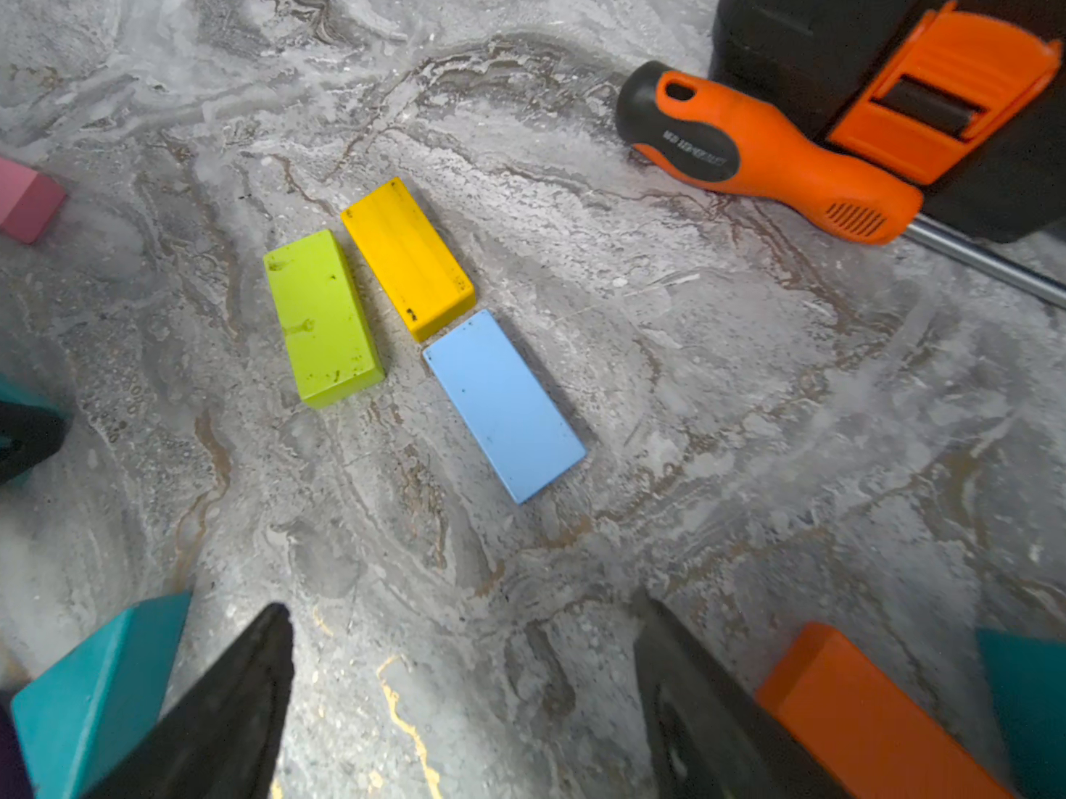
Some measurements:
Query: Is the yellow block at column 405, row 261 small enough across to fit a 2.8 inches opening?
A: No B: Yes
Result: B
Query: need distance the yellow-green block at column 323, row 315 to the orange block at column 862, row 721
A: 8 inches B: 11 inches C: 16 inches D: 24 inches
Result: A
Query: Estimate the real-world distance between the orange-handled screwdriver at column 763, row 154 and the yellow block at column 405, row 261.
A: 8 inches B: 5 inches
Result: B
